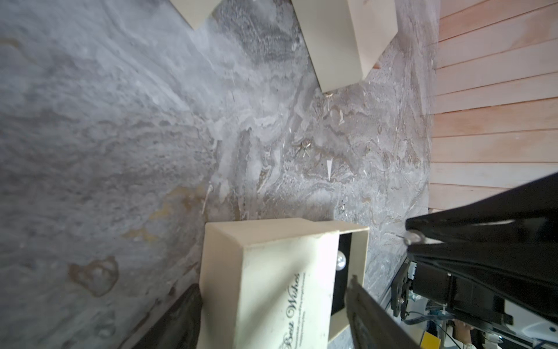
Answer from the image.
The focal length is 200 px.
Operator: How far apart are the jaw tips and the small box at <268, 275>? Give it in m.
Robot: 0.016 m.
